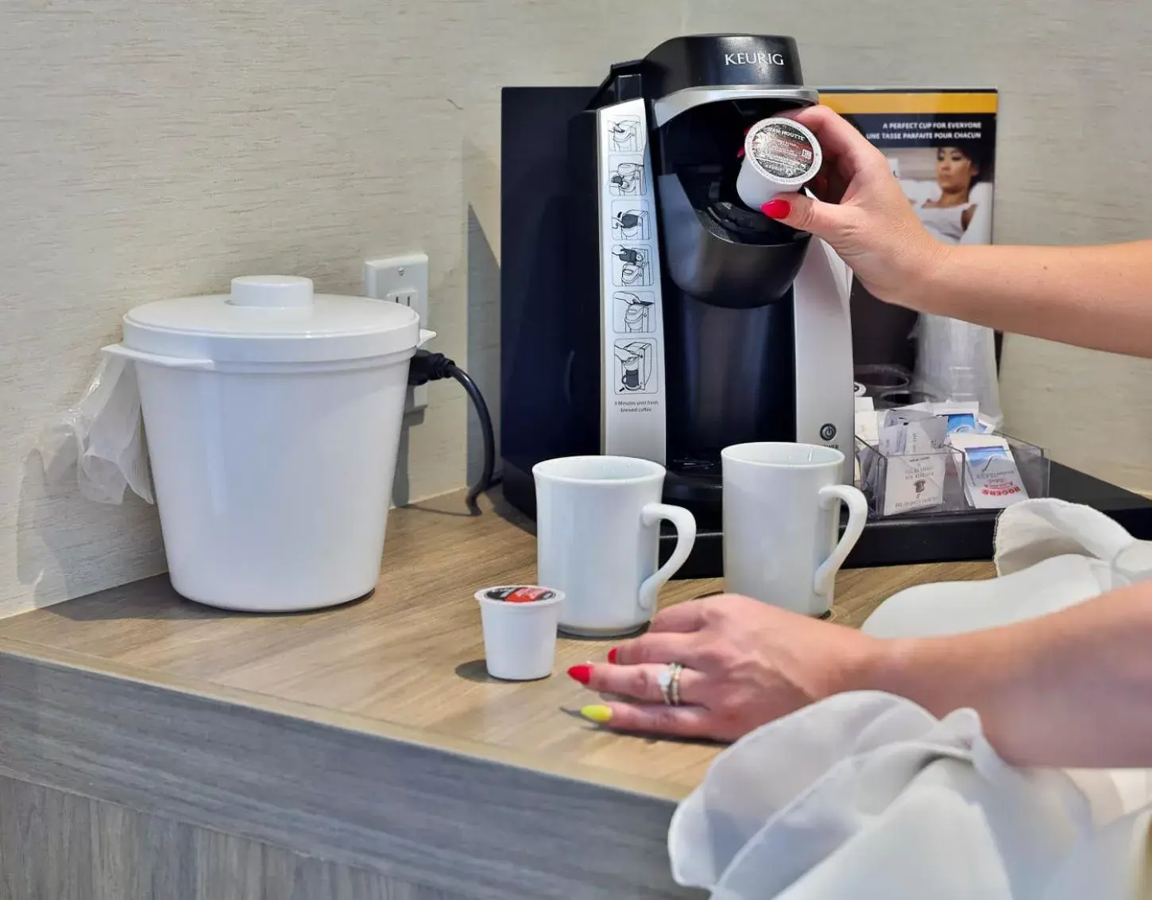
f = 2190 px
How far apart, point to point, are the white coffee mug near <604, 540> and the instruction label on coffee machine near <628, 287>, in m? Around 0.21 metres.
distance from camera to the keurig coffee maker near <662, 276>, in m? Around 1.42 metres.
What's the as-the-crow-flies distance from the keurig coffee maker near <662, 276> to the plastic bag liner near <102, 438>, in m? Around 0.37 metres.
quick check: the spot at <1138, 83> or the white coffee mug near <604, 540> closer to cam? The white coffee mug near <604, 540>.
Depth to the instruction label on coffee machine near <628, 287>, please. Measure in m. Around 1.40 metres.
